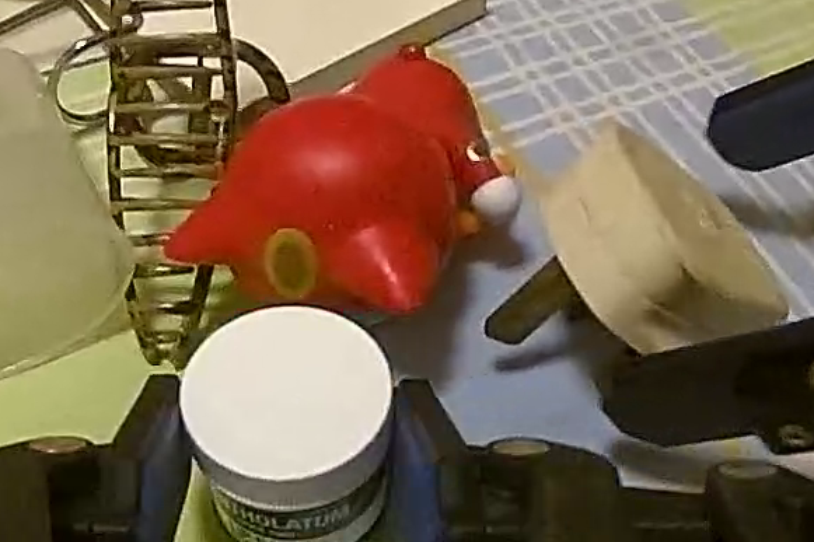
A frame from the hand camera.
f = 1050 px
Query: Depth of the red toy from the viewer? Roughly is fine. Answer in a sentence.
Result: Its depth is about 19cm.
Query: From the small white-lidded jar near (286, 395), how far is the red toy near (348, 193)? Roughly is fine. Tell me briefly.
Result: About 5cm, straight-line.
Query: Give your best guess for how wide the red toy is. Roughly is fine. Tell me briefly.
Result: Close to 5cm.
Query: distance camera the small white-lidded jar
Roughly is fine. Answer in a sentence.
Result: The depth is 14cm.
